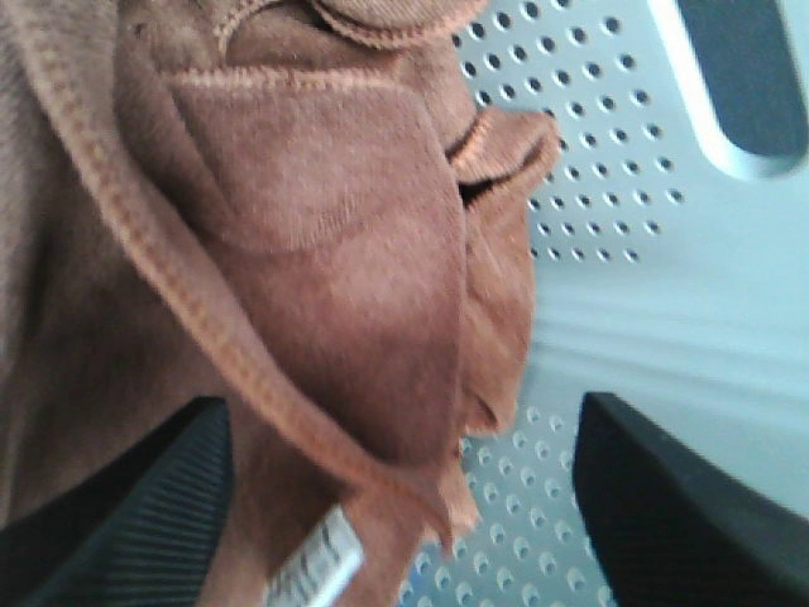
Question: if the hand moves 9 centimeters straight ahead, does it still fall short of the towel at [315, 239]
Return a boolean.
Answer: false

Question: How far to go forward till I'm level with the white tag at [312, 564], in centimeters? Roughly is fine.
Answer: Estimated 1 centimeter.

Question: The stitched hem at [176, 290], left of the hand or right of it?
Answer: left

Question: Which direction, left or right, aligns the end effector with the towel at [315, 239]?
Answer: Left, no doubt.

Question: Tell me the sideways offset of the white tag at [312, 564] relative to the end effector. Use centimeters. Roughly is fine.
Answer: About 2 centimeters left, I think.

